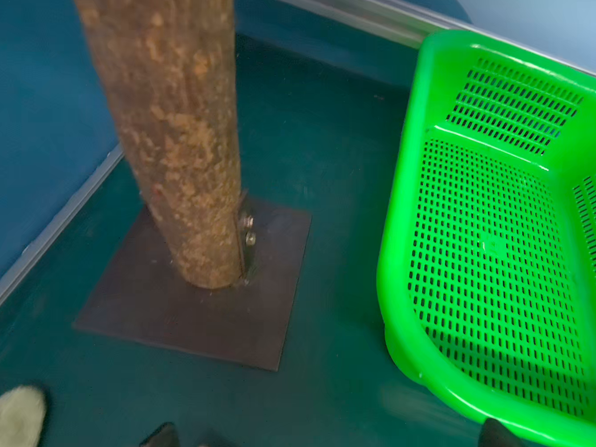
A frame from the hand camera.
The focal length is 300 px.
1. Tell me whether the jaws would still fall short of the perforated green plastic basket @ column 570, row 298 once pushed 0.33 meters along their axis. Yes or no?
No.
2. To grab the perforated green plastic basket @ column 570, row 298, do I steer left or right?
Right.
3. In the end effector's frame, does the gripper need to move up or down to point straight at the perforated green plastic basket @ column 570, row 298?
Down.
